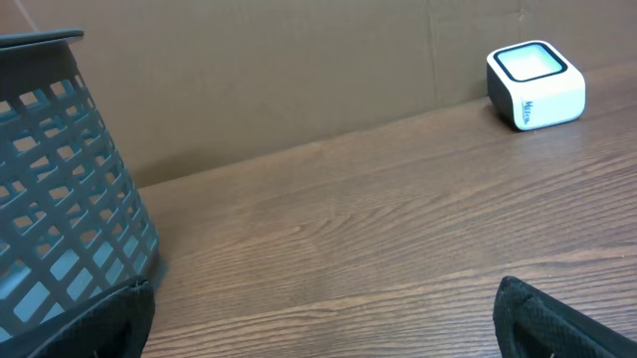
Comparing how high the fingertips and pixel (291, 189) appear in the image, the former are lower.
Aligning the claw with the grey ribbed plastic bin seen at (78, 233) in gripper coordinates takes 203 mm left and 86 mm down.
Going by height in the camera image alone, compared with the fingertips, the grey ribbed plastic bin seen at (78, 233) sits higher.
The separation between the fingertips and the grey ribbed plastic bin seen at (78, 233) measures 267 mm.
